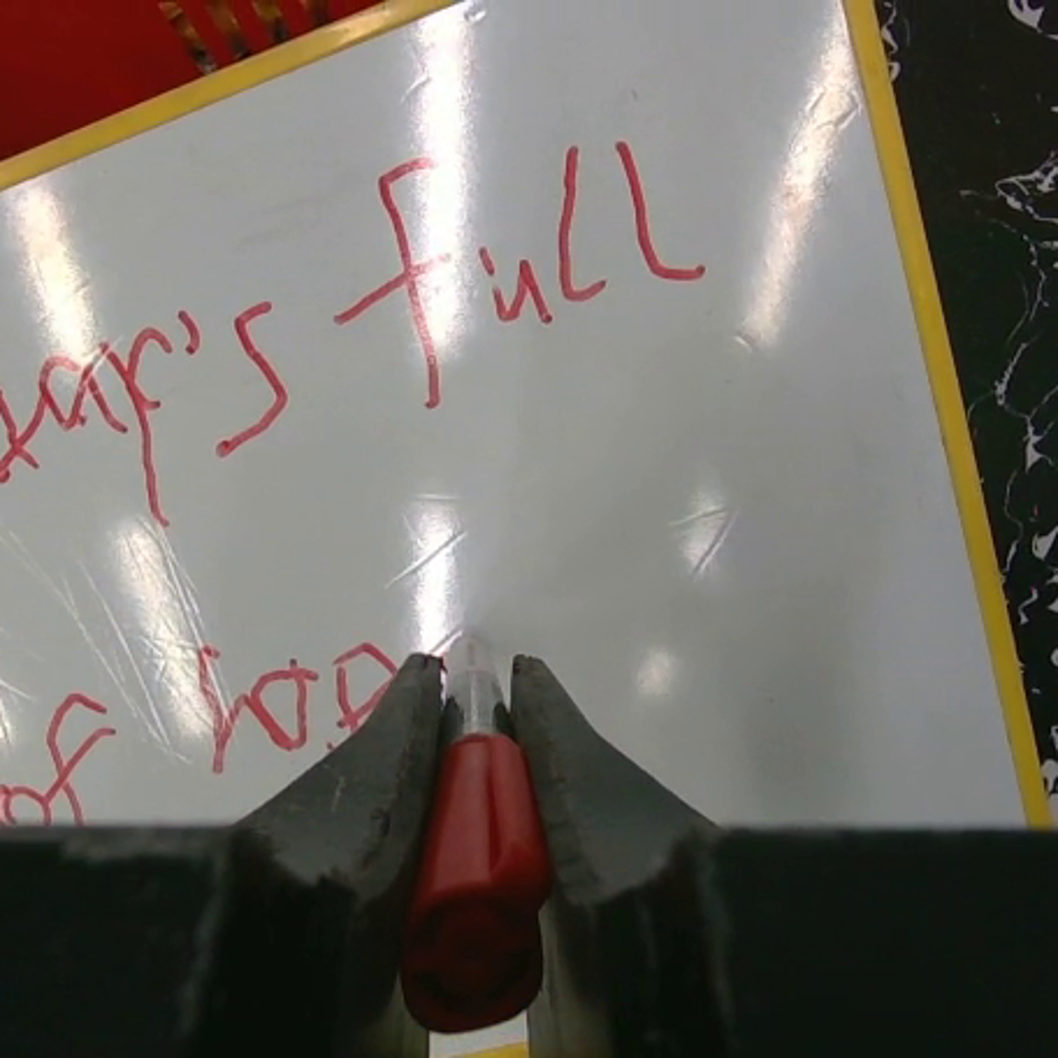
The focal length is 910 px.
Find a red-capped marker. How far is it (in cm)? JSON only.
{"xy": [469, 957], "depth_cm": 7.9}
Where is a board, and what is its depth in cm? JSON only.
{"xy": [499, 323], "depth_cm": 22.4}
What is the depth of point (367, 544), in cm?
24.0
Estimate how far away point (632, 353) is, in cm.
22.4
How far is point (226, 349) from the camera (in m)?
0.231
